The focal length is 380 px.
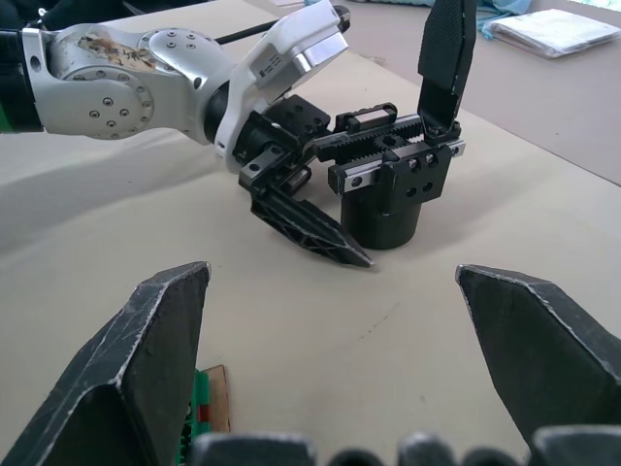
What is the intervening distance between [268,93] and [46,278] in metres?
0.157

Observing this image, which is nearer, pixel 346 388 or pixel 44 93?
pixel 346 388

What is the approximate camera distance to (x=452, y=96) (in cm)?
18.0

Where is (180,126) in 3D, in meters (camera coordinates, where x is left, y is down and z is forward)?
(0.088, -0.065, 0.246)

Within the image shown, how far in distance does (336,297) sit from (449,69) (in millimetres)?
120

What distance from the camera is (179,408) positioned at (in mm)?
77

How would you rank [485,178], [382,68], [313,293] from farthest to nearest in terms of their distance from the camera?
[382,68]
[485,178]
[313,293]

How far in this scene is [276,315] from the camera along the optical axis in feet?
0.608

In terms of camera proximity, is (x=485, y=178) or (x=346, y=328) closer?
(x=346, y=328)

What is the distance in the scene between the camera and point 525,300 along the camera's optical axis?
0.246ft

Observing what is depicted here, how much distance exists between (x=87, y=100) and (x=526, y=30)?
46.4 centimetres

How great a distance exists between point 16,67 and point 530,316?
261 mm

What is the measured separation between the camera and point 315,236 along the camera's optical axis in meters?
0.204

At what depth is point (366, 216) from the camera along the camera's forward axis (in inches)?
8.00

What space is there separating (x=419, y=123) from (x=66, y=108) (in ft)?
0.647

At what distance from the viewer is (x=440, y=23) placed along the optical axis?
0.169 m

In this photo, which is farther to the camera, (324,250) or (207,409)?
(324,250)

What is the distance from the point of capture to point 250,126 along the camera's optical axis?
211mm

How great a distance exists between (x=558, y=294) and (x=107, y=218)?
0.246 m

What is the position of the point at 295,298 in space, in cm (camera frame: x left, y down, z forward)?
(1.0, 3.5, 19.2)

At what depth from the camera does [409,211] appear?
20.3 centimetres

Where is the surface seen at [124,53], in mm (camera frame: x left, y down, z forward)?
(109, -98, 213)

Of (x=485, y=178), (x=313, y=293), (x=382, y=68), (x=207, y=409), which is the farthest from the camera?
(x=382, y=68)
